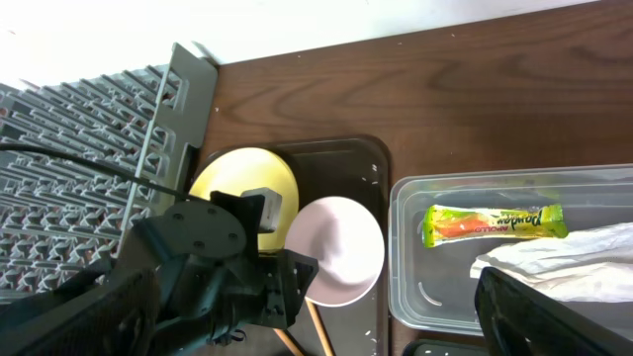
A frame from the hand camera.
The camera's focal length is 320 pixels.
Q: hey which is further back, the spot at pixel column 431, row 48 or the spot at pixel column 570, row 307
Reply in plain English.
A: I'd go with the spot at pixel column 431, row 48.
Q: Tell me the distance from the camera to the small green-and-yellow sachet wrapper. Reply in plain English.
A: Maybe 340 millimeters.
